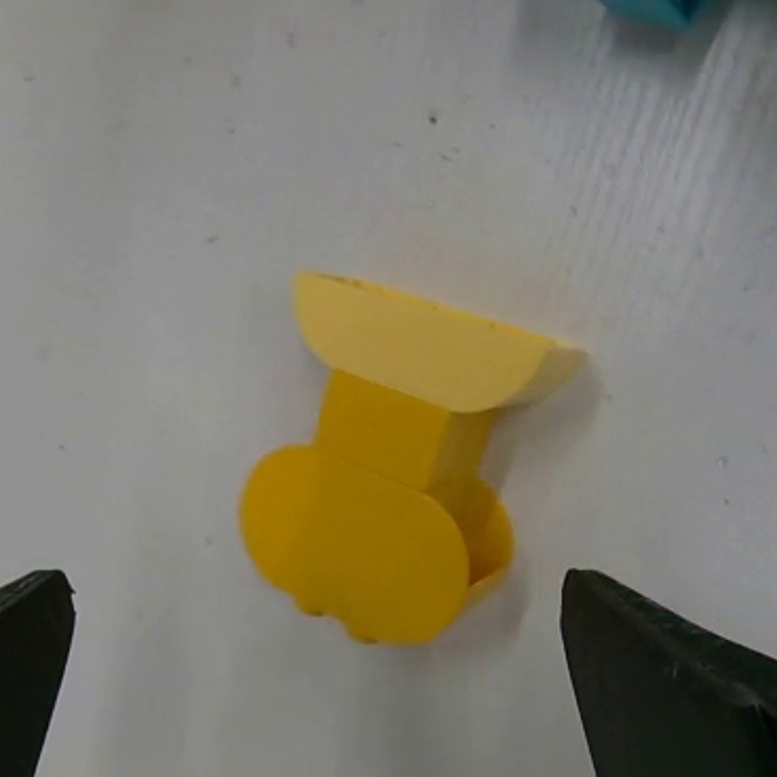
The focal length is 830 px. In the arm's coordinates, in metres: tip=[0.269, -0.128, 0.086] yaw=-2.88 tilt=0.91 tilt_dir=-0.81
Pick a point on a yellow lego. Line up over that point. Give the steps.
Yellow lego: at (389, 499)
Spot straight below the gripper: (412, 551)
Offset right in the picture ≈ -0.005 m
Offset up in the picture ≈ 0.012 m
Picture right, in the arm's axes = (cos(yaw), sin(yaw)) = (cos(-2.88), sin(-2.88)) = (-0.966, -0.259)
Picture up, in the arm's axes = (-sin(yaw), cos(yaw)) = (0.259, -0.966)
Move = offset right × picture right + offset up × picture up = -0.005 × (-0.966, -0.259) + 0.012 × (0.259, -0.966) = (0.008, -0.010) m
Goal = tip + move = (0.269, -0.128) + (0.008, -0.010) = (0.277, -0.138) m
Distance to move = √(0.008² + (-0.010)²) = 0.013 m
Lined up before moving (within 0.02 m)? 0.013 < 0.02, so yes
